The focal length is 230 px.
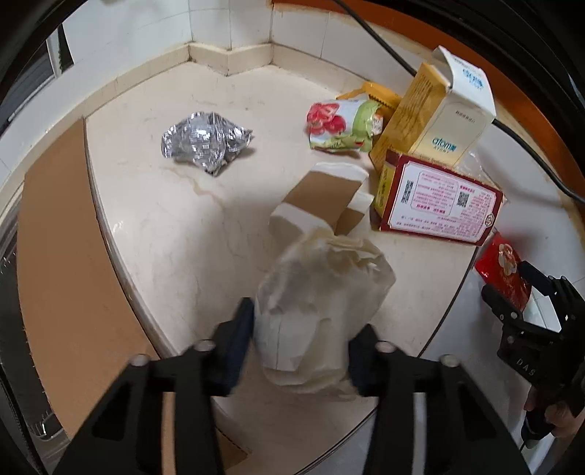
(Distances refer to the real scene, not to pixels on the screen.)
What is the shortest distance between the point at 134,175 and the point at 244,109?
13.2 cm

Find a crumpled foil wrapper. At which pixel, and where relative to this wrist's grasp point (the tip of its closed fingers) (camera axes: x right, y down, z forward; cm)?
(204,140), offset (-6.2, -11.2, 1.1)

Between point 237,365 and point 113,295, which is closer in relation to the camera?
point 237,365

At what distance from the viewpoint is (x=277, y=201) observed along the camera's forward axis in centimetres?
15.9

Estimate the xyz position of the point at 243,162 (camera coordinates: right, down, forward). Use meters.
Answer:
(-0.039, -0.068, 0.171)

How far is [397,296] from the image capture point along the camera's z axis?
138 millimetres

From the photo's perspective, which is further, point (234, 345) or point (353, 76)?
point (353, 76)

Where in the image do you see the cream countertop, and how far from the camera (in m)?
(176,227), 0.142 m

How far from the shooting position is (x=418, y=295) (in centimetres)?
14.0

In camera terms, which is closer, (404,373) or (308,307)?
(404,373)

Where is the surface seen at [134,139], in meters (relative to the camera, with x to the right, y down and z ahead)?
(-0.169, -0.114, 0.177)

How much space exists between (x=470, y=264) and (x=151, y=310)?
0.830ft

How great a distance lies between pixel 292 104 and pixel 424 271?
0.214 metres

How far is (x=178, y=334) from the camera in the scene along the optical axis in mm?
114

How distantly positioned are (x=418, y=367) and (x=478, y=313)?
5.42 inches

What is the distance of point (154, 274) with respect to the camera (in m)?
0.127

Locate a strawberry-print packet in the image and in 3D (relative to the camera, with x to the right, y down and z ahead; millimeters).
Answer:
(341,125), at (39, -95, 156)

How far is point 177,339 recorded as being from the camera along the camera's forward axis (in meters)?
0.113

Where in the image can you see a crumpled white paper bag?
(322, 303)

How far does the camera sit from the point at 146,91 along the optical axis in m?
0.224

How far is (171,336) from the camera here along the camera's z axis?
0.370 ft
